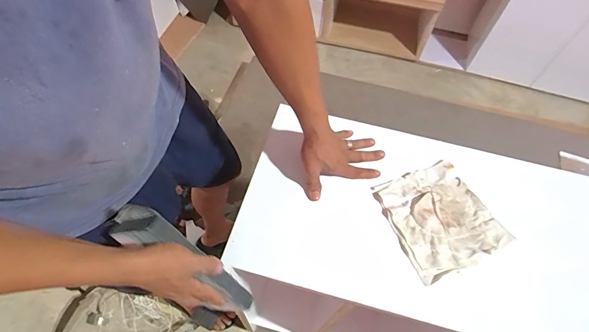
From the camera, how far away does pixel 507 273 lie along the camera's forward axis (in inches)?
40.22

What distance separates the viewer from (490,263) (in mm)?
1097

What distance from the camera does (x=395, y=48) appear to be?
188.6 centimetres

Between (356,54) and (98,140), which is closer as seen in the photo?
(98,140)

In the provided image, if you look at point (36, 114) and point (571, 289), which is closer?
point (36, 114)

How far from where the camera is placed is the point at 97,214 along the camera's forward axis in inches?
17.06

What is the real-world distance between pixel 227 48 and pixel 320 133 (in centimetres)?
169.8

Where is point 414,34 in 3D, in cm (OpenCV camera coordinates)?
(65.5, -72.0, 183.8)

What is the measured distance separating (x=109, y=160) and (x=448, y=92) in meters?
1.649

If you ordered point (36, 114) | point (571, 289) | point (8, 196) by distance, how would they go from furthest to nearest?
point (571, 289) → point (8, 196) → point (36, 114)

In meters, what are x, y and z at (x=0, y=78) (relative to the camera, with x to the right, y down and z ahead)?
(-0.163, -0.048, 0.187)

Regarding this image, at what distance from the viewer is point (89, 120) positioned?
266 millimetres

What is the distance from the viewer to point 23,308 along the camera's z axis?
3.778ft

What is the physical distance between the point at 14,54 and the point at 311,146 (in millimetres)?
377

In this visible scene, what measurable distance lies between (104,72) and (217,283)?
298 mm

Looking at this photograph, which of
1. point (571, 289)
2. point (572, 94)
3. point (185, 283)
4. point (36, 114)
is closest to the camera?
point (36, 114)

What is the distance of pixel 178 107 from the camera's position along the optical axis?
53.6 centimetres

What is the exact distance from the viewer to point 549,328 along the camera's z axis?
0.882m

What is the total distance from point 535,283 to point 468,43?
58.47 inches

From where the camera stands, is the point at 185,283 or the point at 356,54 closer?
the point at 185,283

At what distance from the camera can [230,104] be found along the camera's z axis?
156.6cm

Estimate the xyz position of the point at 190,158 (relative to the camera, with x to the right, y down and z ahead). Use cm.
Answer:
(-18.4, -1.4, 59.2)

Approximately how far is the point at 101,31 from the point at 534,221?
117.9cm
